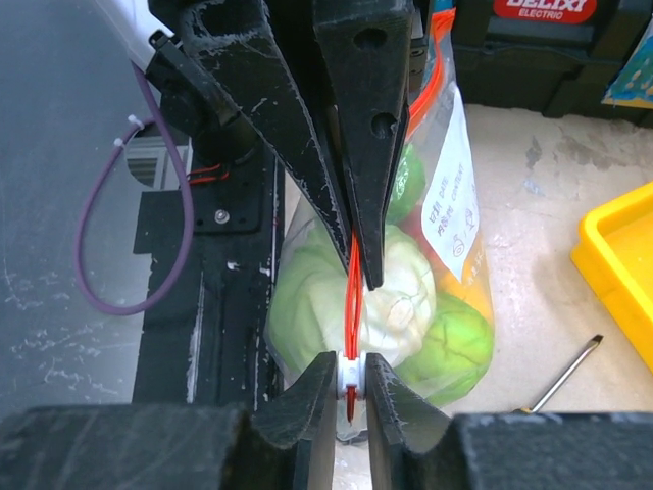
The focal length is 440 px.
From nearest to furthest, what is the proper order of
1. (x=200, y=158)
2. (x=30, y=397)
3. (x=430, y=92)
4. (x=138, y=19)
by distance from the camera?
(x=430, y=92) → (x=138, y=19) → (x=30, y=397) → (x=200, y=158)

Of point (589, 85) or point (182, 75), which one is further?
point (589, 85)

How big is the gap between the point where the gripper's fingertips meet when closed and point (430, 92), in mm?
124

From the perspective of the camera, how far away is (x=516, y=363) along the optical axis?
1.203 feet

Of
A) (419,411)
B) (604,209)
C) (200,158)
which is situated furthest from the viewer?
(200,158)

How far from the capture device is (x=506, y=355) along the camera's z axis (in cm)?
37.0

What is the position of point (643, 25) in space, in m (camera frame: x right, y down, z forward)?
(0.247, -0.172, 0.327)

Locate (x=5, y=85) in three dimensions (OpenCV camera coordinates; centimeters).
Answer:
(-35.4, -17.7, 51.4)

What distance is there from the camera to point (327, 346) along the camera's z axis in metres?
0.209

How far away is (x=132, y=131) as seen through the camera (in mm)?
476

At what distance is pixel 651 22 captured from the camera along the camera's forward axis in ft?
1.065

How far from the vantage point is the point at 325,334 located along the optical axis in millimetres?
209

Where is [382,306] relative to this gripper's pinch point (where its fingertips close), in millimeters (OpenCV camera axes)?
(17, -10, 52)

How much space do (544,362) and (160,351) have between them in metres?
0.328

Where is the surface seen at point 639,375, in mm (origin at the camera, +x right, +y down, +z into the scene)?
(267, 111, 356)

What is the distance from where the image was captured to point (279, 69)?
0.110 m

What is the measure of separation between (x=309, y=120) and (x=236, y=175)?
13.13 inches

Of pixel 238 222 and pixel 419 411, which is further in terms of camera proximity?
pixel 238 222

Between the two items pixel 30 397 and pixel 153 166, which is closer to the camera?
pixel 30 397

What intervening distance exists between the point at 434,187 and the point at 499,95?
29.6cm

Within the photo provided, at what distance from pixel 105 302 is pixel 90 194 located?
0.376 feet

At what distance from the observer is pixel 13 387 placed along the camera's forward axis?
37.9cm

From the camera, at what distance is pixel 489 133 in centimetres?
46.2

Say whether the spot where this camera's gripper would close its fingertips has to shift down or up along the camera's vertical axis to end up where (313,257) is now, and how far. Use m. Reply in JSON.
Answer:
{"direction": "up", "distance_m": 0.031}

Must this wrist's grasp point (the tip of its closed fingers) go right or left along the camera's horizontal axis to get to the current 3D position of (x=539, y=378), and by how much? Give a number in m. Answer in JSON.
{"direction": "right", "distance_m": 0.172}

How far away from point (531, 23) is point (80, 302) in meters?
0.455

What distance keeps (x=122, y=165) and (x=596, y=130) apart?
0.499 meters
